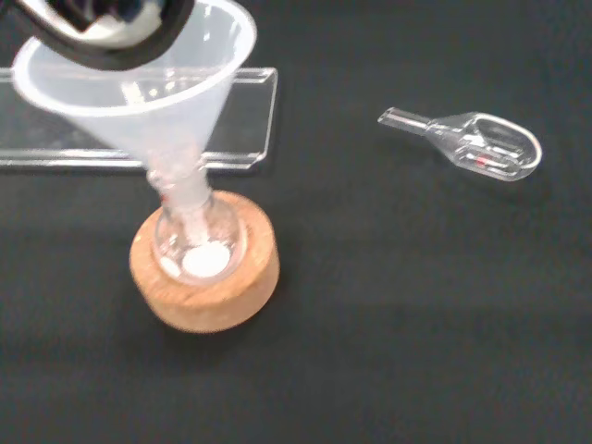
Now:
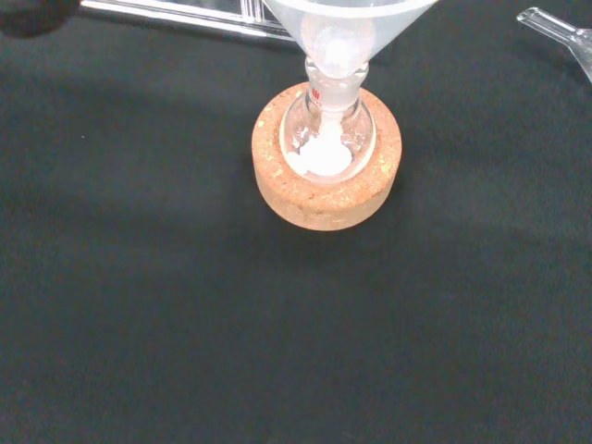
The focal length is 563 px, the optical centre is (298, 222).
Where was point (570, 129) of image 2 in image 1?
[439, 206]
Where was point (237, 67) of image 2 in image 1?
[128, 196]
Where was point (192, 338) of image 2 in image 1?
out of view
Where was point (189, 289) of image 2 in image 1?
[74, 411]
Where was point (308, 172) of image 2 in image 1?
[183, 275]
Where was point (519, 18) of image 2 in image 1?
[379, 119]
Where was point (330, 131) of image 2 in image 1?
[196, 232]
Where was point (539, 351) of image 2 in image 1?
[435, 421]
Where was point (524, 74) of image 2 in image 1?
[392, 165]
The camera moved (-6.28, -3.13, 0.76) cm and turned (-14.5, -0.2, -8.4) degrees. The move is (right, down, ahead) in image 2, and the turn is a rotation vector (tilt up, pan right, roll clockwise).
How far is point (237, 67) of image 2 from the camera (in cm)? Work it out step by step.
In image 1: (128, 196)
Lens distortion: small
Without the rotation = (128, 196) rotated by (14.5, 0.2, 8.4) degrees = (138, 23)
Disparity in x = 138 - 237 = -99 px
Pixels from centre = 138 - 298 = -160 px
Depth = (focal length * move right - pixels from centre * move ahead) / disparity = (563 * (-6.28) - (-160) * 0.76) / (-99) = (-3535.64 - (-121.6)) / (-99) = -3414.04 / (-99) = 34.5 cm
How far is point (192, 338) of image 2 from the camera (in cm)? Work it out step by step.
In image 1: out of view, so can't triangulate
Depth ~ 28.5 cm
